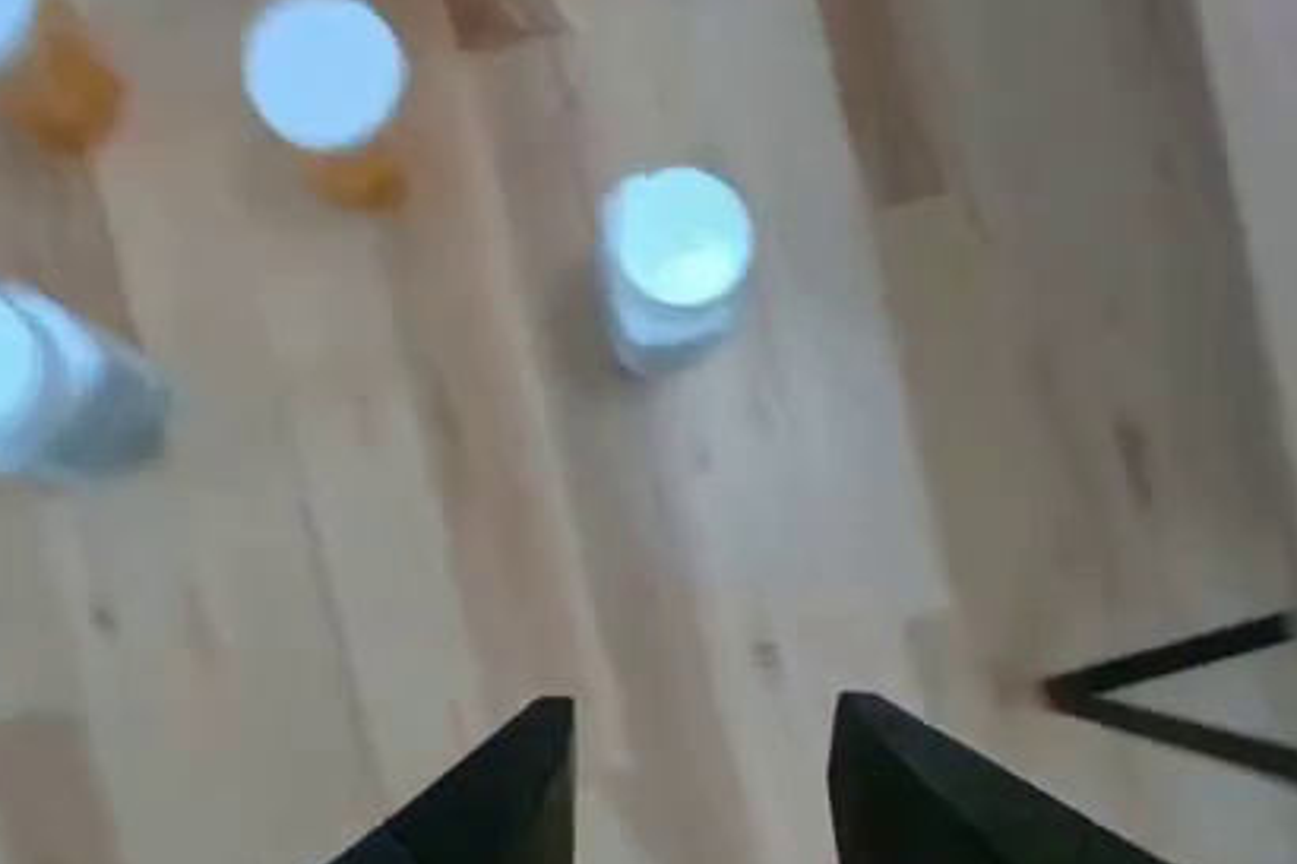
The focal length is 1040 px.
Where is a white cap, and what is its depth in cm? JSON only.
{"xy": [324, 55], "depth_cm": 29.1}
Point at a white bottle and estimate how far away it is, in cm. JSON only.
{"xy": [36, 390], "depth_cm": 27.5}
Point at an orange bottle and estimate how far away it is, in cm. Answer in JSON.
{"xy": [1, 39], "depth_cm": 28.0}
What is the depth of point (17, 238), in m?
0.349
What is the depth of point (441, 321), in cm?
36.2
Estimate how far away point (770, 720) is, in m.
0.376
